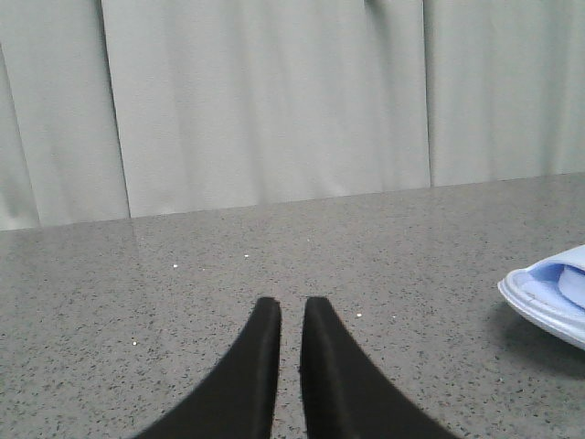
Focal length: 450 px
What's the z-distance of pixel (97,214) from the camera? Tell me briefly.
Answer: In camera coordinates, pixel (97,214) has a depth of 23.8in.
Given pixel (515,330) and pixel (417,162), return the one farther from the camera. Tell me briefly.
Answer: From the camera's viewpoint, the farther of pixel (515,330) and pixel (417,162) is pixel (417,162).
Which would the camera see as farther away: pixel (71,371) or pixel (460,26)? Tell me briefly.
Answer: In this photo, of pixel (71,371) and pixel (460,26), the more distant one is pixel (460,26).
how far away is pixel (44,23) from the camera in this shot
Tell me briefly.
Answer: The distance between the lens and pixel (44,23) is 20.3in.
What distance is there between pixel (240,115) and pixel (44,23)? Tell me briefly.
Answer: From pixel (240,115) to pixel (44,23) it is 9.6in.
